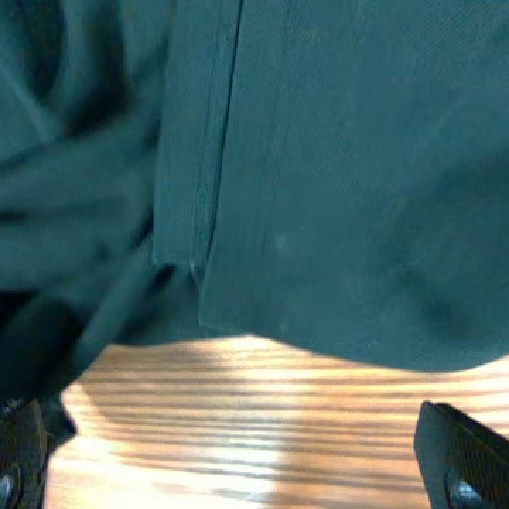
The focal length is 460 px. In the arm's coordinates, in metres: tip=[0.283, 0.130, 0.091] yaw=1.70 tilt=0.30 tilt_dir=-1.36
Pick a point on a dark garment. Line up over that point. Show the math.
Dark garment: pixel (344, 147)
Where the gripper would land: (305, 263)
Offset right in the picture ≈ 0.009 m
Offset up in the picture ≈ 0.041 m
Picture right, in the arm's axes = (cos(yaw), sin(yaw)) = (cos(1.70), sin(1.70)) = (-0.129, 0.992)
Picture up, in the arm's axes = (-sin(yaw), cos(yaw)) = (-0.992, -0.129)
Move = offset right · picture right + offset up · picture up = 0.009 · (-0.129, 0.992) + 0.041 · (-0.992, -0.129) = (-0.042, 0.004) m
Goal = tip + move = (0.283, 0.130) + (-0.042, 0.004) = (0.241, 0.134) m
Distance to move = √((-0.042)² + 0.004²) = 0.042 m
Lined up to begin with (within 0.02 m)? 0.042 ≥ 0.02, so no
